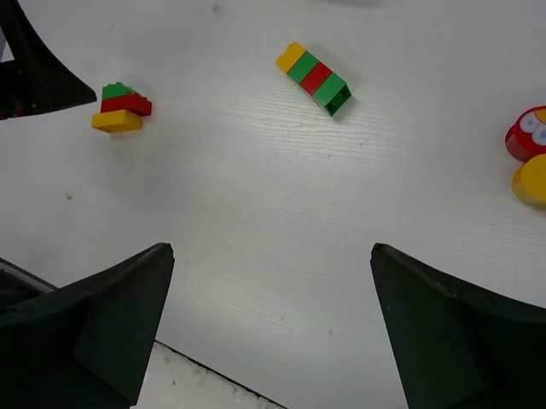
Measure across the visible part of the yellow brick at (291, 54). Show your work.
Actual size ≈ 3.1 cm
Endpoints: (280, 67), (301, 45)
Apparent size = √((301 - 280)² + (67 - 45)²) = 30 px
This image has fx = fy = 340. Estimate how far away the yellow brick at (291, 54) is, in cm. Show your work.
Depth = focal length · actual size / apparent size = 340 · 3.1 / 30 = 35.1 cm
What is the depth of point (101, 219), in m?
0.488
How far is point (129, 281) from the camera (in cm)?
10.7
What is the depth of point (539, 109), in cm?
26.1
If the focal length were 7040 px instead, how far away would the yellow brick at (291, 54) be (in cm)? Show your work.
Depth = focal length · actual size / apparent size = 7040 · 3.1 / 30 = 727.5 cm
